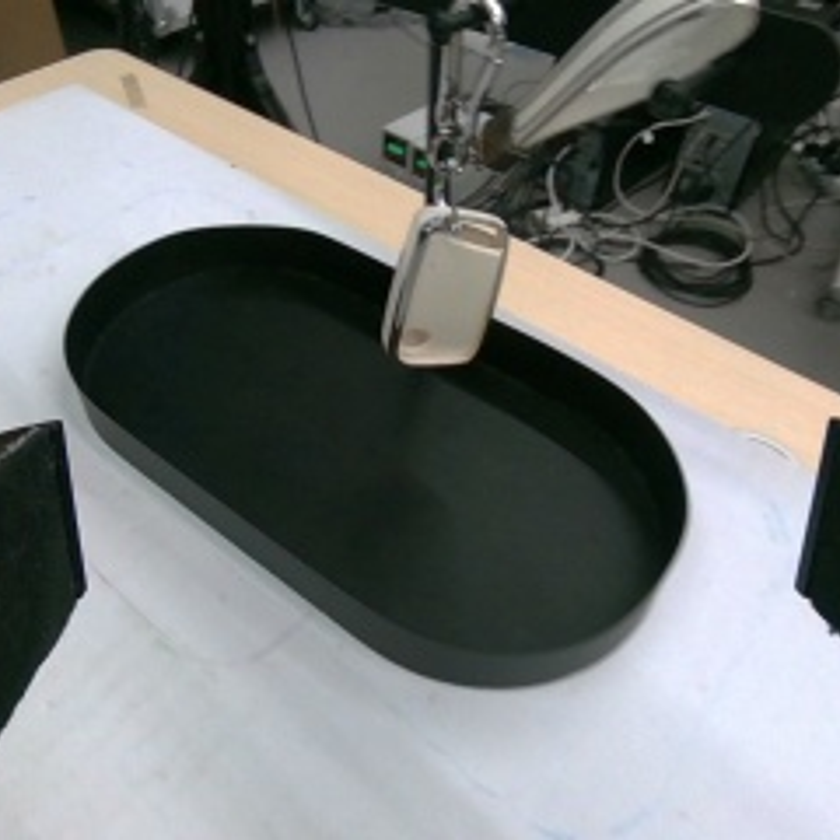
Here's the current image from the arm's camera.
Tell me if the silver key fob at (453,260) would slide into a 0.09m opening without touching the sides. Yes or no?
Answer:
yes
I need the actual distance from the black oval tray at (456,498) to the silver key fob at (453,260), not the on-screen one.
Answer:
I'd say 10.5cm.
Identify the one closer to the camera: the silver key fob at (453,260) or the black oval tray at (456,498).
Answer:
The silver key fob, by the look of it.
